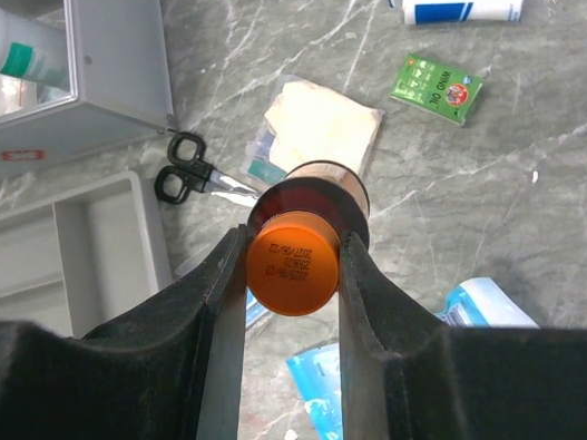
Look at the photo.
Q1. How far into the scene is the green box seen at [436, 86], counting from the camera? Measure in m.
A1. 0.343 m.

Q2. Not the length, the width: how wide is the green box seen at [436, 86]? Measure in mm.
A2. 34 mm.

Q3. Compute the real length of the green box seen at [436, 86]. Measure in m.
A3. 0.056 m.

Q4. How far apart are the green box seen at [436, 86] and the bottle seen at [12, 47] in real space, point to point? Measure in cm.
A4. 29.4 cm.

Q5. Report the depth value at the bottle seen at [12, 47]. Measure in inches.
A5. 12.9 in.

